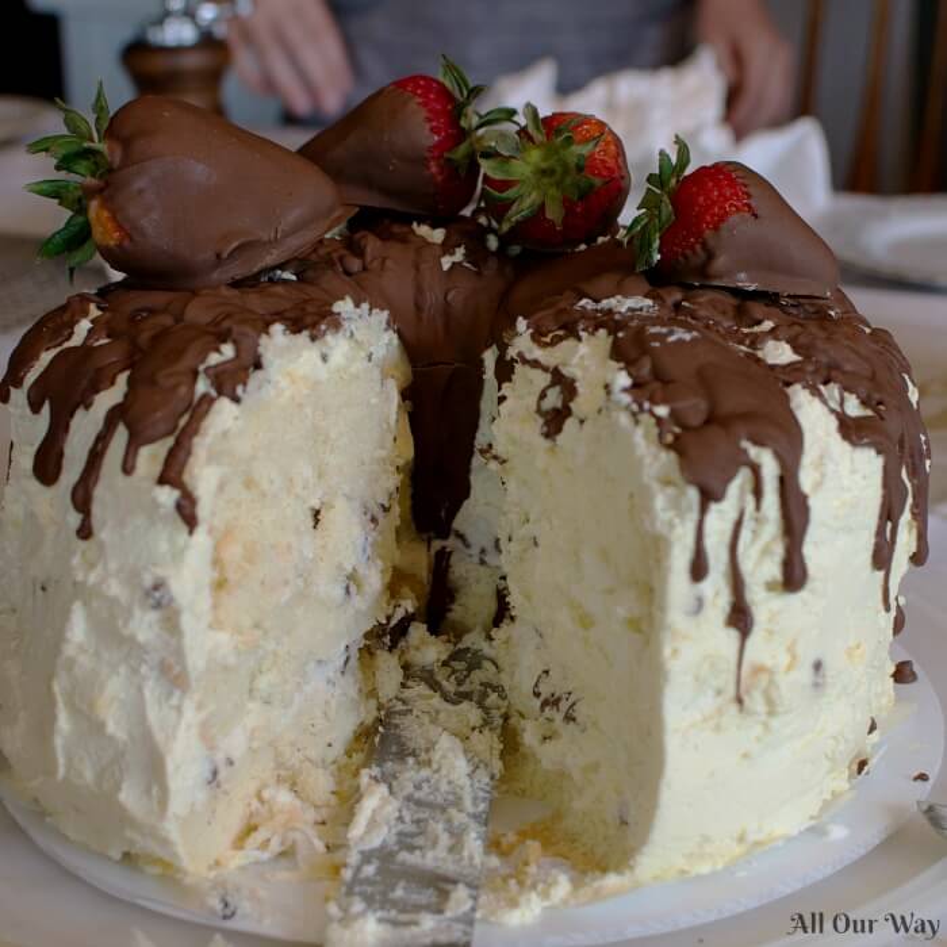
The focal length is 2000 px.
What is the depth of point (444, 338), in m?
0.520
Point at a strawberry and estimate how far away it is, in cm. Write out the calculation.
Pixel: (181, 194)
Edge pixels: (27, 186), (344, 218)
Size in pixels = √((344 - 27)² + (218 - 186)²) = 319 px
Real size ≈ 7.6 cm
Distance = focal length · real size / size in pixels = 2000 · 7.6 / 319 = 47.6 cm
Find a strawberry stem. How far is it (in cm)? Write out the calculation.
Pixel: (69, 190)
Edge pixels: (69, 278), (99, 81)
Size in pixels = √((99 - 69)² + (278 - 81)²) = 199 px
Real size ≈ 4.7 cm
Distance = focal length · real size / size in pixels = 2000 · 4.7 / 199 = 47.2 cm
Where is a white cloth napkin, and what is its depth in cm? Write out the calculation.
Pixel: (683, 117)
Edge pixels: (499, 79), (829, 168)
Size in pixels = √((829 - 499)² + (168 - 79)²) = 342 px
Real size ≈ 14.3 cm
Distance = focal length · real size / size in pixels = 2000 · 14.3 / 342 = 83.6 cm
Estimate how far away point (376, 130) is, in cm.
52.1
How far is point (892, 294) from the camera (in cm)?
74.9
